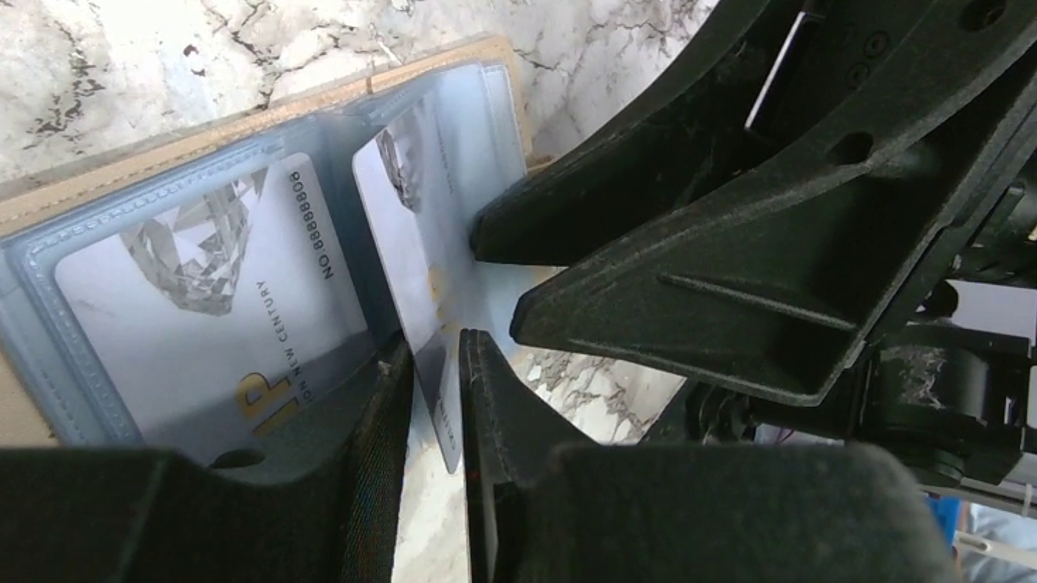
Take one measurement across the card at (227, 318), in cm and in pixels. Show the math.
Actual size ~ 5.2 cm
Edge pixels: (108, 372), (345, 266)
Apparent size = sqrt((345 - 108)**2 + (372 - 266)**2) = 260 px
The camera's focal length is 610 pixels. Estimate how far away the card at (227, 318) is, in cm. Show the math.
Distance from the camera = focal length * actual size / apparent size = 610 * 5.2 / 260 = 12.2 cm
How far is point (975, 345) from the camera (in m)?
0.332
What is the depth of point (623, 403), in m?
0.290
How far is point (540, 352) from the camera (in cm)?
22.7
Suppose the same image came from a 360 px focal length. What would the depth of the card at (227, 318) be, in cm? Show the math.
Distance from the camera = focal length * actual size / apparent size = 360 * 5.2 / 260 = 7.2 cm
